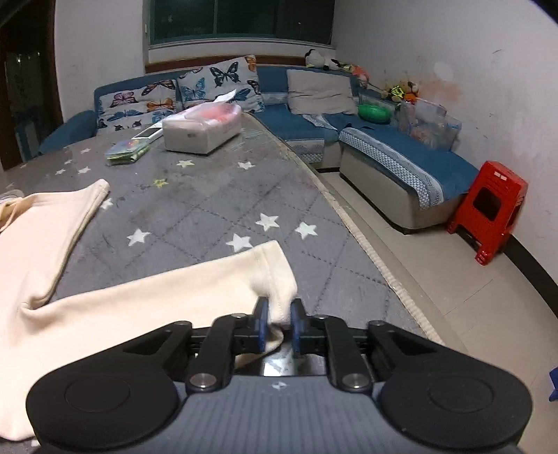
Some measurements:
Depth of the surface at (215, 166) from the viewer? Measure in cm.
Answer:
about 34 centimeters
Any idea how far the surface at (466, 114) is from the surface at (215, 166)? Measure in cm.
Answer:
about 191 centimeters
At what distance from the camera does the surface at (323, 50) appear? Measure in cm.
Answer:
about 237 centimeters
